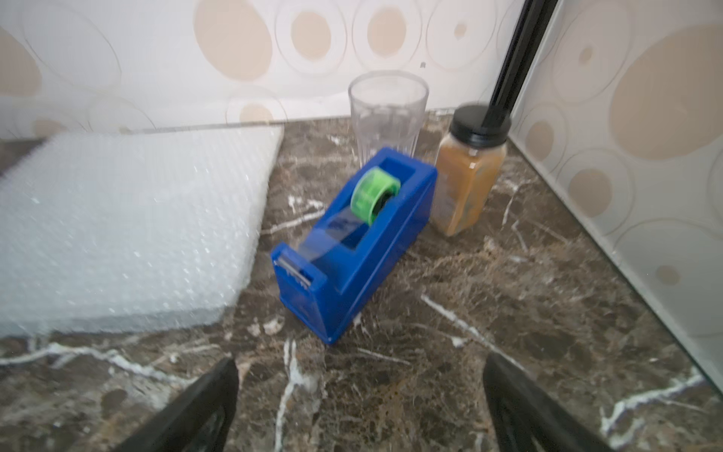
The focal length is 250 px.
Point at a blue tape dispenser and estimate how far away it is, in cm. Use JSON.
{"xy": [382, 231], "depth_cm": 18.2}
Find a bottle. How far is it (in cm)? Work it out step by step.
Position in the image: (473, 148)
Edges: (437, 156), (495, 180)
Apparent span = √((495 − 437)² + (180 − 156)²) = 63 px
Physical span ≈ 5.1 cm
Depth = focal length × physical span / apparent span = 250 × 5.1 / 63 = 20.2 cm
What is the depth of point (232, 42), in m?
0.368
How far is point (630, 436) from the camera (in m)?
0.157
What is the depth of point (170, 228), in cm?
25.8
